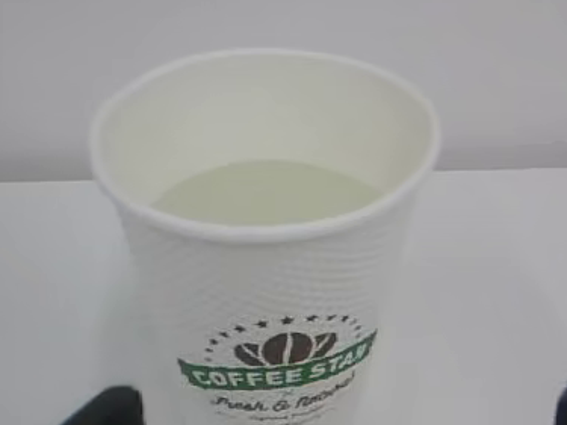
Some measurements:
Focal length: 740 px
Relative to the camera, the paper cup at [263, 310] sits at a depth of 17.4cm.
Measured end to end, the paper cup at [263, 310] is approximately 11.4cm.
